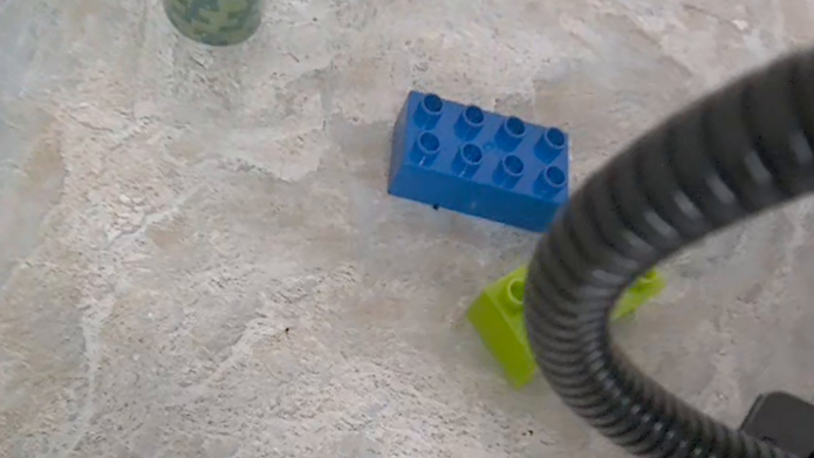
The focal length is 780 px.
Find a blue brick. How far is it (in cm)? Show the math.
Position in the image: (485, 162)
Opposite edges: (466, 215), (495, 113)
Apparent size = sqrt((495 - 466)**2 + (215 - 113)**2) = 106 px
Actual size ~ 3.6 cm
Distance = focal length * actual size / apparent size = 780 * 3.6 / 106 = 26.5 cm
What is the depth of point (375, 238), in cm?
27.9
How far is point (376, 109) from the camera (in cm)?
30.1
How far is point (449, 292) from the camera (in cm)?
27.7
